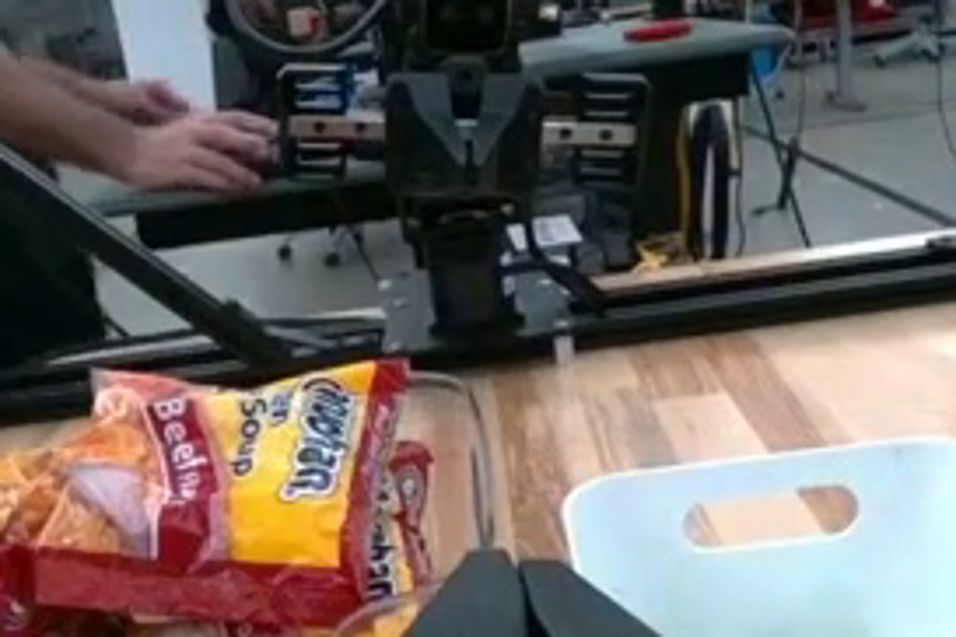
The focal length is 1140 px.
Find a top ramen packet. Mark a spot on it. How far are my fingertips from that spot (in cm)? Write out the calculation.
Where the fingertips would meet: pixel (525, 605), depth ≈ 10.9 cm
Top ramen packet: pixel (208, 512), depth ≈ 31.6 cm
Ahead = object depth - fingertip depth = 31.6 - 10.9 = 20.7 cm
Right of the fingertips ≈ -6.8 cm
Down from the fingertips ≈ 1.0 cm
Total distance = sqrt(ahead^2 + right^2 + down^2) = sqrt(20.7^2 + (-6.8)^2 + 1.0^2) = 21.8 cm
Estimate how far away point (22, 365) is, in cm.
84.7
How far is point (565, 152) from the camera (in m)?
0.626
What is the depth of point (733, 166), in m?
1.550
